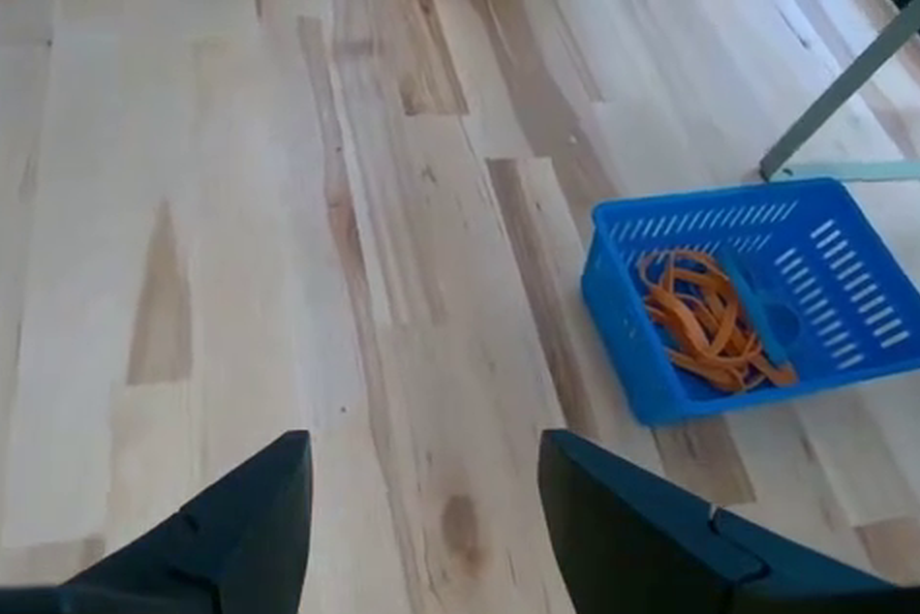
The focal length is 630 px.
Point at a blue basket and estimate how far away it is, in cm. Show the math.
Pixel: (858, 326)
Endpoints: (594, 321), (894, 260)
Size in pixels = √((894 − 594)² + (321 − 260)²) = 306 px
Physical size ≈ 15.3 cm
Distance from the camera = focal length × physical size / size in pixels = 630 × 15.3 / 306 = 31.5 cm
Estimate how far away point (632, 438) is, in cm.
31.9
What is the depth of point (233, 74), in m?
0.407
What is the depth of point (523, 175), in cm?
39.4
